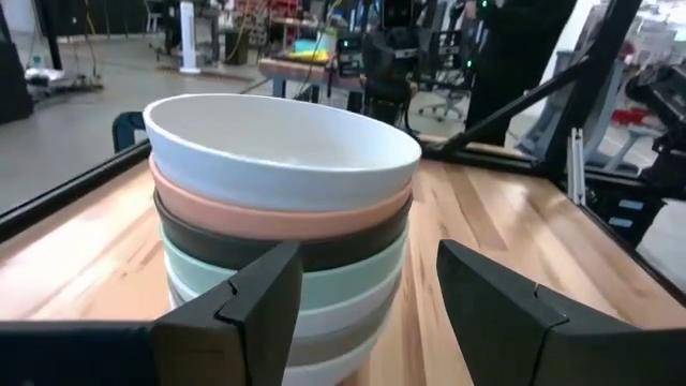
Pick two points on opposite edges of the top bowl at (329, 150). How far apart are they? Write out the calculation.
Real span ≈ 12.2 cm
Edge pixels: (151, 141), (415, 168)
Apparent span = sqrt((415 - 151)^2 + (168 - 141)^2) = 265 px
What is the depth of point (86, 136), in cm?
265.8
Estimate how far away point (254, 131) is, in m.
0.256
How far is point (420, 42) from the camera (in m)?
0.481
